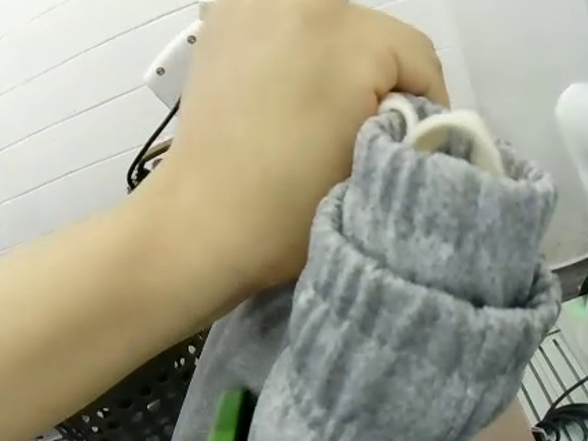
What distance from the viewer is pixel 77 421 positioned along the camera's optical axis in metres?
0.43

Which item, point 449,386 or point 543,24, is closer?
point 449,386

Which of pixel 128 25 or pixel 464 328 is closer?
pixel 464 328

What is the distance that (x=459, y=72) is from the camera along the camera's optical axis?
1.66 m

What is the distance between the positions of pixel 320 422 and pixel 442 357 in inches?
0.95

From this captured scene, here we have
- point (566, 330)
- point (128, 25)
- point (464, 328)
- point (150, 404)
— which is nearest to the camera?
point (464, 328)

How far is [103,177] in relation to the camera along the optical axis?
1.69m

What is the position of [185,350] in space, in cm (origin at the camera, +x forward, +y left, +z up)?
(47.2, 10.6, -12.9)

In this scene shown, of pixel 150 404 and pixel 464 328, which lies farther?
pixel 150 404

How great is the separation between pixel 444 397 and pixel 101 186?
179.3 centimetres

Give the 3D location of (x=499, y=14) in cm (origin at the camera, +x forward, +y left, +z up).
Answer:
(156.4, -73.9, 72.8)

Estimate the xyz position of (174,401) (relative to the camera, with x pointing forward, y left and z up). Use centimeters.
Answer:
(46.7, 11.8, -18.2)

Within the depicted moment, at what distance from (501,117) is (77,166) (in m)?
1.56

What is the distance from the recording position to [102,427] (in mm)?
432

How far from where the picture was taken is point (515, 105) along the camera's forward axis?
5.570ft

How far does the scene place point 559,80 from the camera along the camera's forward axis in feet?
5.44

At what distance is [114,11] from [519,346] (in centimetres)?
171.4

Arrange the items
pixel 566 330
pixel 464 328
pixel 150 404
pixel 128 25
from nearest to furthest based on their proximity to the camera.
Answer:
1. pixel 464 328
2. pixel 150 404
3. pixel 566 330
4. pixel 128 25

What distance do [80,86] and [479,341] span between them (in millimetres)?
1757

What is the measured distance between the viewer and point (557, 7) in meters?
1.54

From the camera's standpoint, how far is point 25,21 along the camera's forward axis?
145.9 centimetres

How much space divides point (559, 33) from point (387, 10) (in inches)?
26.40

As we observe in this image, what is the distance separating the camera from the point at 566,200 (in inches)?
73.05
